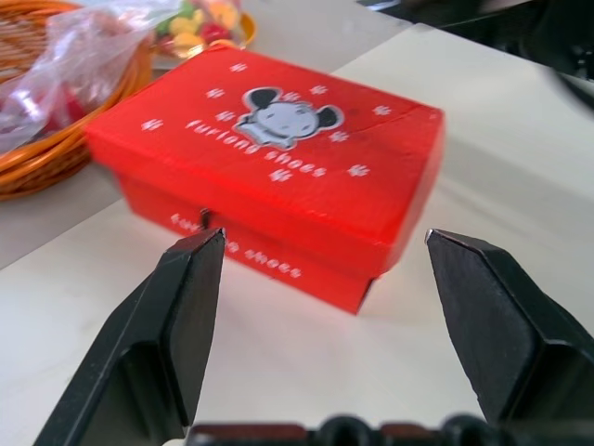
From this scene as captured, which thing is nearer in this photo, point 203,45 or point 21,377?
point 21,377

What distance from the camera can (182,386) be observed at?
6.6 cm

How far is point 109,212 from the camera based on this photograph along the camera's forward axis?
0.915 feet

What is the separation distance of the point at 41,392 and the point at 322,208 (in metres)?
0.18

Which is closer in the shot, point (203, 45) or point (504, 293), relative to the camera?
point (504, 293)

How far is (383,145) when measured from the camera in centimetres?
22.0

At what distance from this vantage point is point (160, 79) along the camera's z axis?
262 millimetres

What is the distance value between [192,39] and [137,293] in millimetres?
378

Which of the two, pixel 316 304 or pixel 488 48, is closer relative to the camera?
pixel 316 304

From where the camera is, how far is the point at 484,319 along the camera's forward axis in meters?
0.07

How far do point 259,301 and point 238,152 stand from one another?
0.09 m

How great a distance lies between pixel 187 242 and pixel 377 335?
6.03 inches

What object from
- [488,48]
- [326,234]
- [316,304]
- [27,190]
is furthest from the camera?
[488,48]

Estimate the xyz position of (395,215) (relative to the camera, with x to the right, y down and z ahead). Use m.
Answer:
(0.049, -0.004, 0.181)

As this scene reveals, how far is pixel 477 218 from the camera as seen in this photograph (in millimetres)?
278

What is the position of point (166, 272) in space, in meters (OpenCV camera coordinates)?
(-0.026, 0.010, 0.073)

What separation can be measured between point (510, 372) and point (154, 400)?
0.213ft

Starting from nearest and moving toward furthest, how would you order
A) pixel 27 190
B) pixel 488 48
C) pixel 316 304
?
pixel 316 304 < pixel 27 190 < pixel 488 48

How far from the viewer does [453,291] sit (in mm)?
90

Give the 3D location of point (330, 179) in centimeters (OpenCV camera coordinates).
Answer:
(1.8, -2.4, 19.7)

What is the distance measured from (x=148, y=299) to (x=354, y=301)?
0.16 meters

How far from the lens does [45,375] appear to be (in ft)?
0.66

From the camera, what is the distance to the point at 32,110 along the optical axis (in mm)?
244
